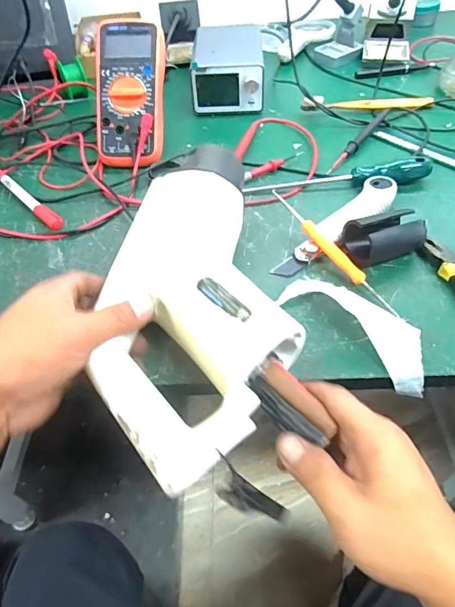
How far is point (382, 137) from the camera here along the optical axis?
546mm

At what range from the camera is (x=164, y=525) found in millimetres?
976

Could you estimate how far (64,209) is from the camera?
47.4 cm

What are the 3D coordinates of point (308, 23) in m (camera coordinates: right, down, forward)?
(0.152, -0.525, 0.798)

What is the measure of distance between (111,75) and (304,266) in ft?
1.111

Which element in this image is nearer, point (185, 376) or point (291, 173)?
point (185, 376)

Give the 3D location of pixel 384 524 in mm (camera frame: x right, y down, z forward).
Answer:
(82, 115, 221)

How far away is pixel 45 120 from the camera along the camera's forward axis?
23.34 inches

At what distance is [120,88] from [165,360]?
1.172 ft

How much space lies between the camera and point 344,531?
8.85 inches

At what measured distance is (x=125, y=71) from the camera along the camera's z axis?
1.679 feet

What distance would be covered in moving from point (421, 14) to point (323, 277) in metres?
0.735

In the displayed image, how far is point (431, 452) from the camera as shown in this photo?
1077 mm

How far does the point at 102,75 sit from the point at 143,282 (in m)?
0.339

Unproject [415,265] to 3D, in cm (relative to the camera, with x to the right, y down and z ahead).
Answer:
(17.7, -3.6, 40.1)

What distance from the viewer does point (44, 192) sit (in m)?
0.496

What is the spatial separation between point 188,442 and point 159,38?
19.18 inches

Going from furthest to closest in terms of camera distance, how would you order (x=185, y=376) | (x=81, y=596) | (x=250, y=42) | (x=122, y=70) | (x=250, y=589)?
(x=250, y=589)
(x=250, y=42)
(x=122, y=70)
(x=81, y=596)
(x=185, y=376)

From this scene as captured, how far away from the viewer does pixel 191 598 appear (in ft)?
2.936

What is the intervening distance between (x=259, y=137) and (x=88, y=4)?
59.0 cm

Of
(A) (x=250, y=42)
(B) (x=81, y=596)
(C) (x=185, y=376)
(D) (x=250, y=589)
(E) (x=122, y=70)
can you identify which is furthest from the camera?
(D) (x=250, y=589)

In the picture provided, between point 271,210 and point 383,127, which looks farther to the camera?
point 383,127

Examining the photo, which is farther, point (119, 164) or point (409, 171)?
point (119, 164)
